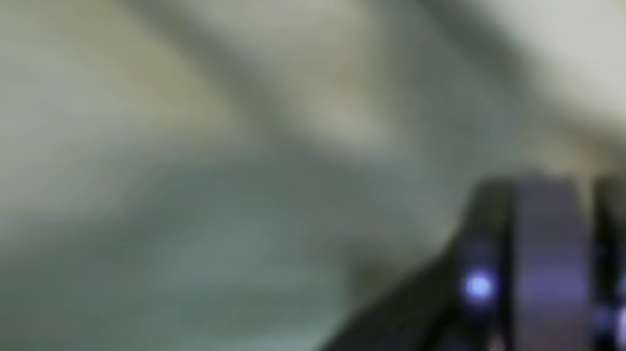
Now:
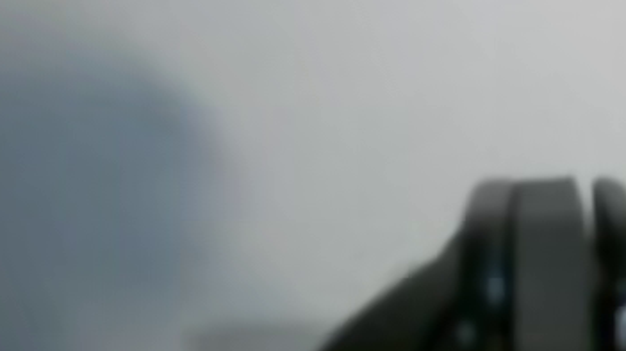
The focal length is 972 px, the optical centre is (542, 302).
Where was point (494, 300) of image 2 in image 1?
on the gripper
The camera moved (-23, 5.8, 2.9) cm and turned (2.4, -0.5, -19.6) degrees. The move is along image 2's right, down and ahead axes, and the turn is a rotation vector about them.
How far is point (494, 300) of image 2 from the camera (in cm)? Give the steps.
Same point in image 1: it moves with the camera, so can't triangulate
Estimated depth ≈ 10.0 cm
